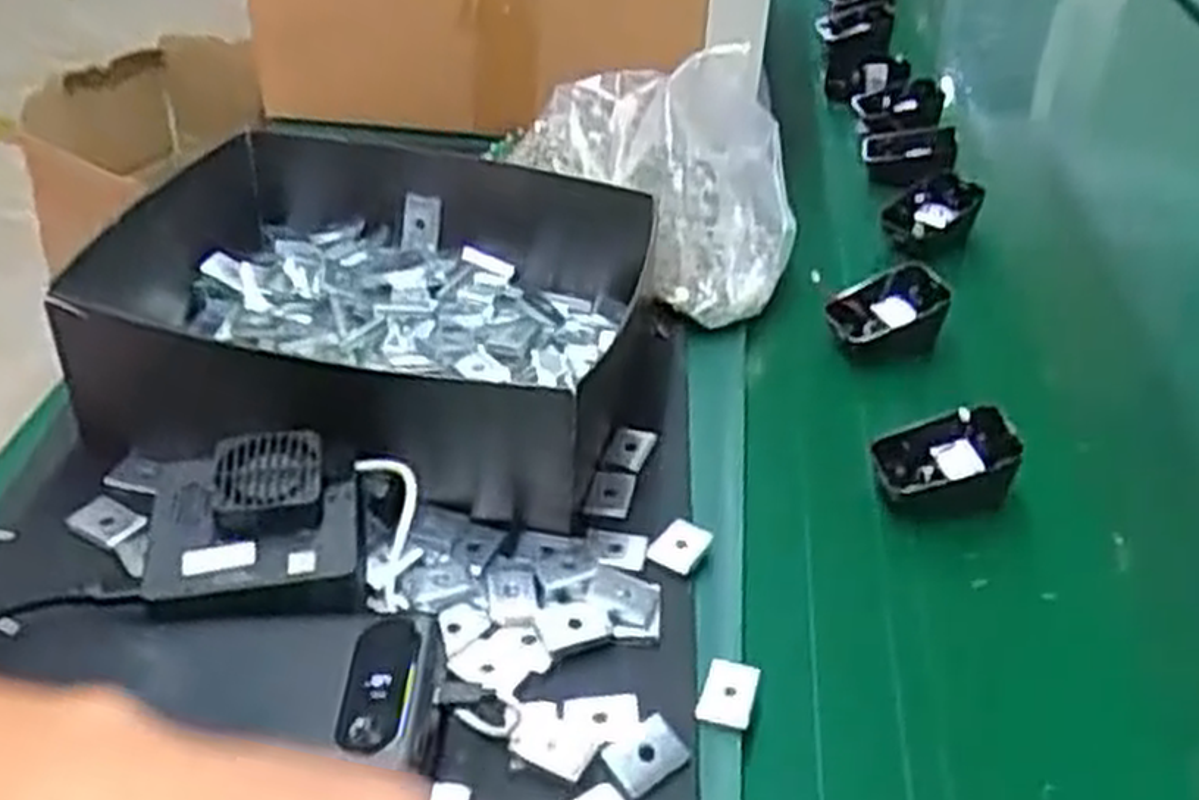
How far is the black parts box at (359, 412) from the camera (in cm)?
58.0
